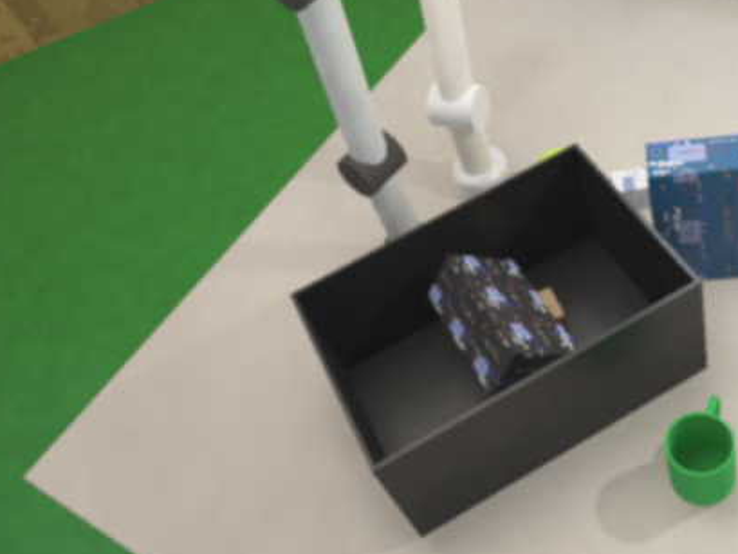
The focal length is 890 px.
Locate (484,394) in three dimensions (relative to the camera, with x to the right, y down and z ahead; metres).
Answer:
(0.139, 0.142, 1.072)

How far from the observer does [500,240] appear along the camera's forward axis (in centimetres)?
110.6

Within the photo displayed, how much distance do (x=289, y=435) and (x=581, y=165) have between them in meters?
0.489

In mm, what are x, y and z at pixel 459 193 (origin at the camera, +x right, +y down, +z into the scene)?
(130, -121, 1295)

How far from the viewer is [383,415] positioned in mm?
1102

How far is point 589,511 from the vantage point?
3.087 feet

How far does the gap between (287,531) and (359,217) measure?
0.474 metres

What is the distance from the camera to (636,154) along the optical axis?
1.230 meters

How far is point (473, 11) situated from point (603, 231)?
616 mm

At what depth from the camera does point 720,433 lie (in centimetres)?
89.1

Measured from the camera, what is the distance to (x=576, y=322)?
108.9cm

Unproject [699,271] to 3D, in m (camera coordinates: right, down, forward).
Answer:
(0.404, -0.006, 1.052)

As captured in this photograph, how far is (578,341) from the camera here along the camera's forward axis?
3.514 feet

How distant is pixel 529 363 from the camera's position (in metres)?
0.939

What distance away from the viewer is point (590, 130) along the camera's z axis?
4.223 ft
